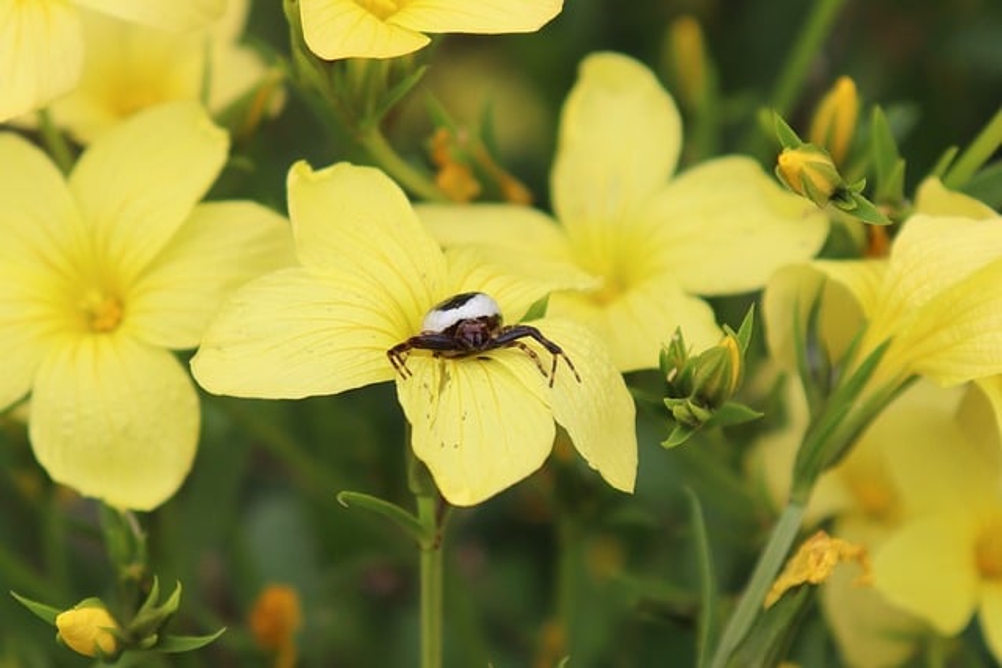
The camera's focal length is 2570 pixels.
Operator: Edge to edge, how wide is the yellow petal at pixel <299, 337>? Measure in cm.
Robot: 0.9 centimeters.
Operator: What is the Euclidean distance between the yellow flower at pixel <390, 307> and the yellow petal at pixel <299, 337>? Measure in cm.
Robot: 1.0 centimeters.
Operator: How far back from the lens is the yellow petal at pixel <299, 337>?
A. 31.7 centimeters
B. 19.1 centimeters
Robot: B
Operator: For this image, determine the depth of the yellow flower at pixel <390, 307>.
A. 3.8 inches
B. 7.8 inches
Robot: B
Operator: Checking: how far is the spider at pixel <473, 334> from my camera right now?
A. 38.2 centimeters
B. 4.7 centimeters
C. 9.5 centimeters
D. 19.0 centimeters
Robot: D
